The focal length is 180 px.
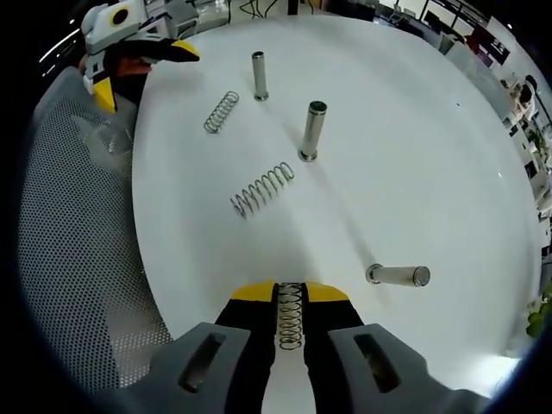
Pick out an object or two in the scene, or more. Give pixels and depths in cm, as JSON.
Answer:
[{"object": "held spring", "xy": [291, 314], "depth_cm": 10.3}]

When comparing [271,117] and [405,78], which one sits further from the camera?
[405,78]

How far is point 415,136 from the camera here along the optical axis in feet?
0.553

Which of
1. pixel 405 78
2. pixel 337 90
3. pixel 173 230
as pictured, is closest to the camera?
pixel 173 230

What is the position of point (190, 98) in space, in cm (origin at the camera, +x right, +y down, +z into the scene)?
(-11.9, -13.4, 18.4)

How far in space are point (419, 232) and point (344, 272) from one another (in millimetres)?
83

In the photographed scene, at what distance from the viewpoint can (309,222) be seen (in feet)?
0.443

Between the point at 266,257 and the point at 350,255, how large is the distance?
0.204ft

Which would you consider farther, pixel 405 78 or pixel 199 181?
pixel 405 78

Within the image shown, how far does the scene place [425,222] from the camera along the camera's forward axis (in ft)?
0.442

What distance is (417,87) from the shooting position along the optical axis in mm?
213

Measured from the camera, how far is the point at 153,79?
214mm

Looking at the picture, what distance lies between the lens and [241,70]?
202 millimetres

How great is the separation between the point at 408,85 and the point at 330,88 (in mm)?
171

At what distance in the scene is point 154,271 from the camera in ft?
0.393

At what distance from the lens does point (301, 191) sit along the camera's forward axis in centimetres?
14.3

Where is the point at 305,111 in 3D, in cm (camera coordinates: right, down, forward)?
(2.3, -9.6, 17.2)

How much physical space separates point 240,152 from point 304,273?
114mm
